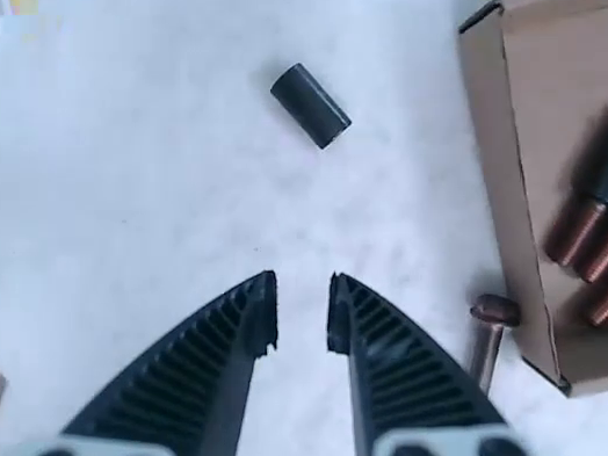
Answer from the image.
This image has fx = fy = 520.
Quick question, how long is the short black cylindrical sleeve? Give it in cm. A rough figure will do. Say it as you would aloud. three centimetres
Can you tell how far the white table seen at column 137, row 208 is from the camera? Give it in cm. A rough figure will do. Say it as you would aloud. twenty-three centimetres
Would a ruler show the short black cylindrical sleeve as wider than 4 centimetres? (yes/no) no
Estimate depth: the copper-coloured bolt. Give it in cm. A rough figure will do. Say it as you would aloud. twenty-three centimetres
